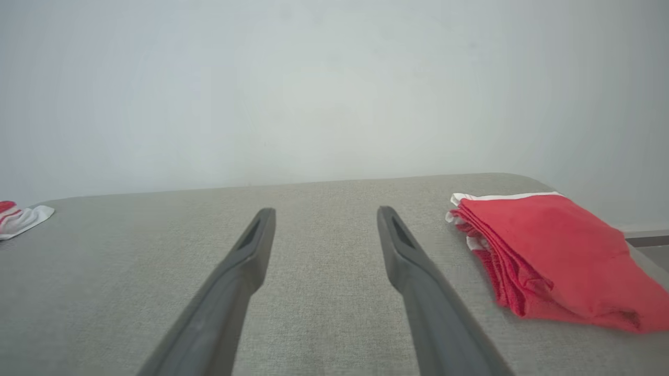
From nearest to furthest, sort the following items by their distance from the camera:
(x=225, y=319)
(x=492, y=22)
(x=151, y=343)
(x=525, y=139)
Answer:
(x=225, y=319)
(x=151, y=343)
(x=492, y=22)
(x=525, y=139)

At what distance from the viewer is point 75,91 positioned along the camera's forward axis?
55.2 centimetres

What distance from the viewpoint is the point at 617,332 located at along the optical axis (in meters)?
0.194

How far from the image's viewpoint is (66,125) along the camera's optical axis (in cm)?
59.3

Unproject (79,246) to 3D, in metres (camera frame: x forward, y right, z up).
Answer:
(0.339, -0.355, -0.054)

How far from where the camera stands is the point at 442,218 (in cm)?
33.5

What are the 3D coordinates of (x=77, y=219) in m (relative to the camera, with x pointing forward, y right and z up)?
(0.412, -0.435, -0.019)

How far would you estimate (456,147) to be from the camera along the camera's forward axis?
570mm

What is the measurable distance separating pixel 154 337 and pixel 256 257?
0.217m

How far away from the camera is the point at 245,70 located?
517 mm

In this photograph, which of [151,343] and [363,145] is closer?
[151,343]

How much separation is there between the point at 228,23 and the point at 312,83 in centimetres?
19.1

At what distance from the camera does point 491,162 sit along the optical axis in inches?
22.84

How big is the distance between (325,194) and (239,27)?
372 mm

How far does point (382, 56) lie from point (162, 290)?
523mm

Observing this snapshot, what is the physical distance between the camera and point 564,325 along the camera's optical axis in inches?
8.03

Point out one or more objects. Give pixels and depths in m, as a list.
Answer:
- folded red garment (549, 246): 0.217 m

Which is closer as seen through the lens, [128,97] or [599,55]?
[599,55]
